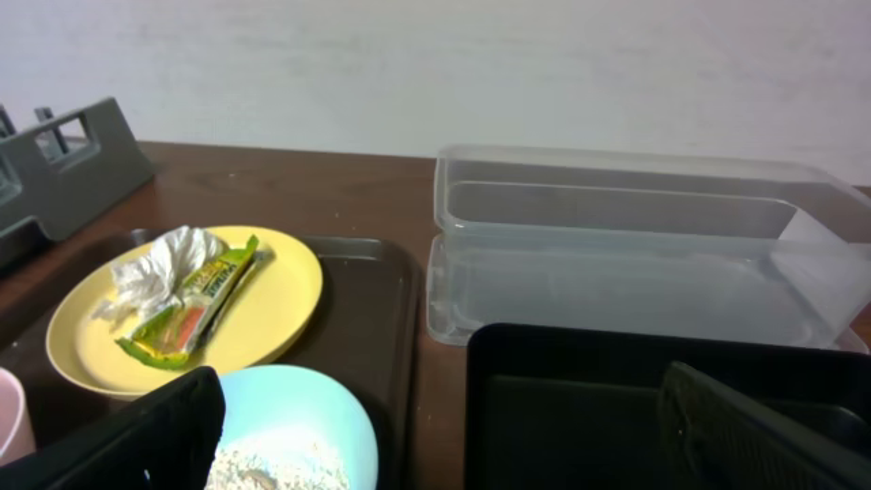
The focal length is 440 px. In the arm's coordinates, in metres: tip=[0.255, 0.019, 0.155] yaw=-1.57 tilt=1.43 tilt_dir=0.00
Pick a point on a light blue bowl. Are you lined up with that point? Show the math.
Light blue bowl: at (279, 396)
Where the gripper would land if it went straight down: below the image
Offset right in the image ≈ -0.084 m
Offset up in the image ≈ 0.098 m
Image right, in the arm's axes = (cos(yaw), sin(yaw)) = (cos(-1.57), sin(-1.57)) = (0.001, -1.000)
Image up, in the arm's axes = (-sin(yaw), cos(yaw)) = (1.000, 0.001)
Move = offset right · image right + offset up · image up = -0.084 · (0.001, -1.000) + 0.098 · (1.000, 0.001) = (0.098, 0.084) m
New position = tip + move = (0.255, 0.019) + (0.098, 0.084) = (0.353, 0.103) m
Length of the move = √(0.098² + 0.084²) = 0.129 m
Lined up (within 0.02 m)? 0.129 ≥ 0.02, so no
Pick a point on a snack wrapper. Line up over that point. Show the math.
Snack wrapper: at (161, 342)
Where the gripper would land if it went straight down: below the image
Offset right in the image ≈ -0.187 m
Offset up in the image ≈ 0.156 m
Image right, in the arm's axes = (cos(yaw), sin(yaw)) = (cos(-1.57), sin(-1.57)) = (0.001, -1.000)
Image up, in the arm's axes = (-sin(yaw), cos(yaw)) = (1.000, 0.001)
Move = offset right · image right + offset up · image up = -0.187 · (0.001, -1.000) + 0.156 · (1.000, 0.001) = (0.156, 0.187) m
New position = tip + move = (0.255, 0.019) + (0.156, 0.187) = (0.411, 0.206) m
Length of the move = √(0.156² + 0.187²) = 0.244 m
Lined up to begin with (within 0.02 m)? 0.244 ≥ 0.02, so no
